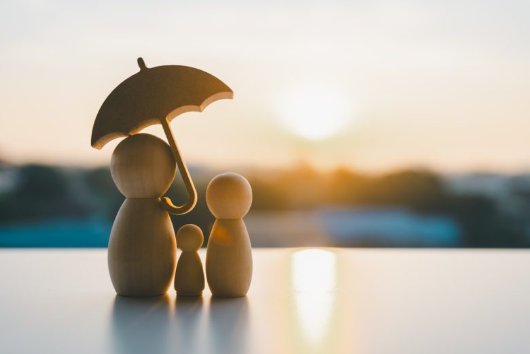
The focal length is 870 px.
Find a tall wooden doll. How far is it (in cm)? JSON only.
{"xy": [142, 218], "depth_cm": 42.5}
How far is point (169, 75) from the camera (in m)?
0.435
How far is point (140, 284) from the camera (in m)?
0.423
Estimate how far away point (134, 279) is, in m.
0.423
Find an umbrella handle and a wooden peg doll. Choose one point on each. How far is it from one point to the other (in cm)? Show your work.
Umbrella handle: pixel (183, 174), depth: about 43.2 cm
Wooden peg doll: pixel (189, 262), depth: about 43.2 cm
Difference in the image plane: about 4.3 cm
Depth difference = 43.2 - 43.2 = 0.0 cm
Straight-line distance = sqrt(difference in the image plane^2 + depth difference^2) = sqrt(4.3^2 + 0.0^2) = 4.3 cm
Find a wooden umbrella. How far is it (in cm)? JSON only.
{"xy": [157, 108], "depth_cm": 43.1}
